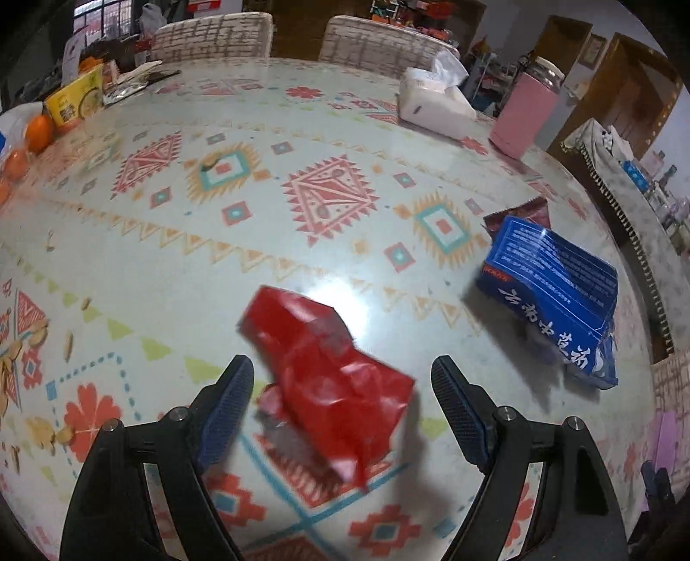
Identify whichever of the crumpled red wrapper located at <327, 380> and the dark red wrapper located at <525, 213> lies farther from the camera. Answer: the dark red wrapper
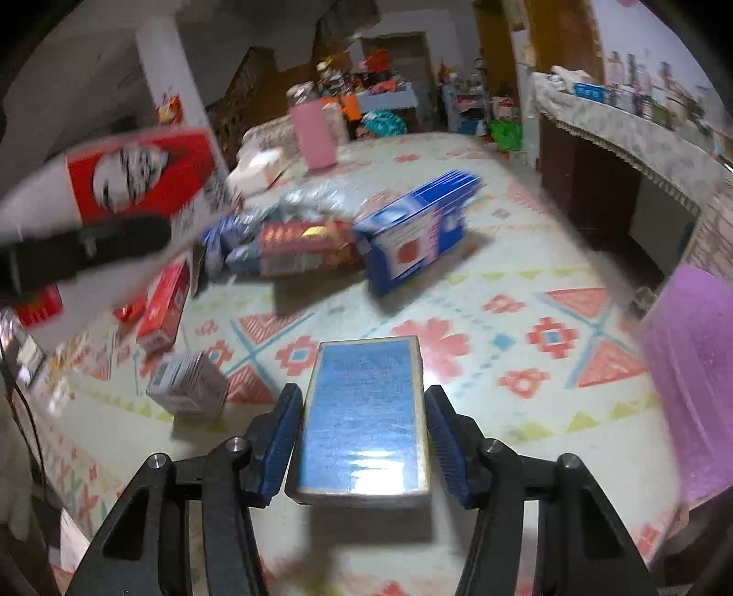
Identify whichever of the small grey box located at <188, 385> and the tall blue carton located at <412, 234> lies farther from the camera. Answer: the tall blue carton
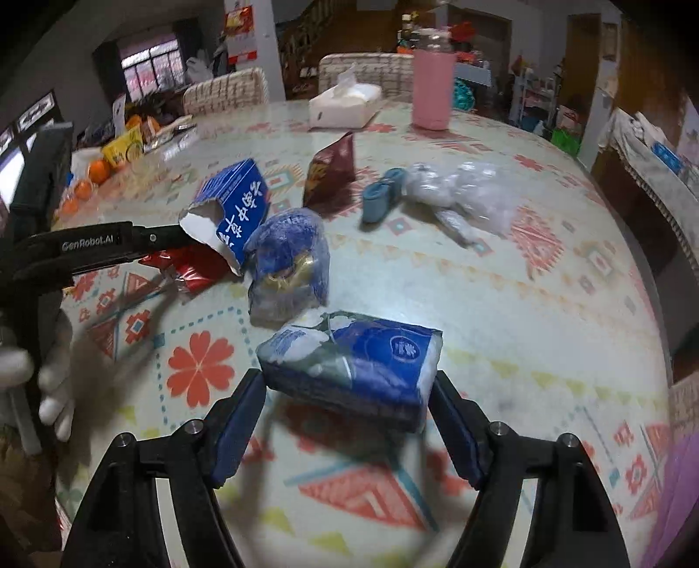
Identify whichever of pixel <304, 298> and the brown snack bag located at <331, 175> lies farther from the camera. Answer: the brown snack bag located at <331, 175>
